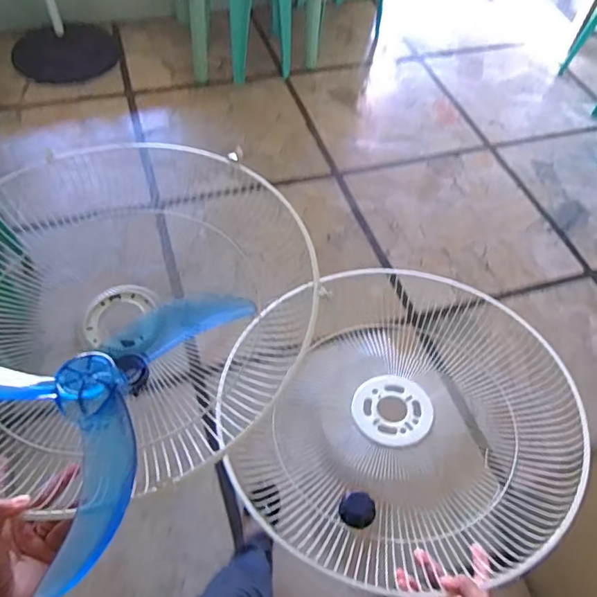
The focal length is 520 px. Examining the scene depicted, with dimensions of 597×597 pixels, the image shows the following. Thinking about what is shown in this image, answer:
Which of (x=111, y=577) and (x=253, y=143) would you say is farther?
(x=253, y=143)

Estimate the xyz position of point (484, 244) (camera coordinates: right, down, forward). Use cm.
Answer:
(67.2, -19.7, 186.3)

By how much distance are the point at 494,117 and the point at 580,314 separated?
3.545 feet

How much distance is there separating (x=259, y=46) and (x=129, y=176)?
865 millimetres

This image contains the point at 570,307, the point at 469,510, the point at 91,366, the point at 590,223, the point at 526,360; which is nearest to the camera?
the point at 91,366

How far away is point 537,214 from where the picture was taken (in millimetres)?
1995

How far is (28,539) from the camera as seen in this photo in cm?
50.0

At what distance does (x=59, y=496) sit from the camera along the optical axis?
525mm

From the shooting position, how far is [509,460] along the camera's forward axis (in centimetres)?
71.8

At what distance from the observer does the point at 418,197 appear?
2.01 metres

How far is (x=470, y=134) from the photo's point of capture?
217.5cm

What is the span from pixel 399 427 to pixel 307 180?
151.3cm

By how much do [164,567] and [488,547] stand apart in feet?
2.96

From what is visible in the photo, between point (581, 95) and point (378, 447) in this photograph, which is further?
point (581, 95)

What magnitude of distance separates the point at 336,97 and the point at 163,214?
105.4 centimetres

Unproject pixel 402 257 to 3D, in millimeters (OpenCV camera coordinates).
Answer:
(380, -151, 1893)

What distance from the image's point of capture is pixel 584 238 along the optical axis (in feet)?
6.36

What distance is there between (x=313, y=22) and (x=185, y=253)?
1.23m

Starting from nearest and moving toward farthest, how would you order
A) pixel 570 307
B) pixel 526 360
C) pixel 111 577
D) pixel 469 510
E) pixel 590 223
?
pixel 469 510 < pixel 526 360 < pixel 111 577 < pixel 570 307 < pixel 590 223

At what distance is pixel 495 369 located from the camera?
0.81 metres

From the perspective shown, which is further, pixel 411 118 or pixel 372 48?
pixel 372 48

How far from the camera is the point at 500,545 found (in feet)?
2.07

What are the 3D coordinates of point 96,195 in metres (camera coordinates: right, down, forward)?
(-0.757, -0.386, 1.931)
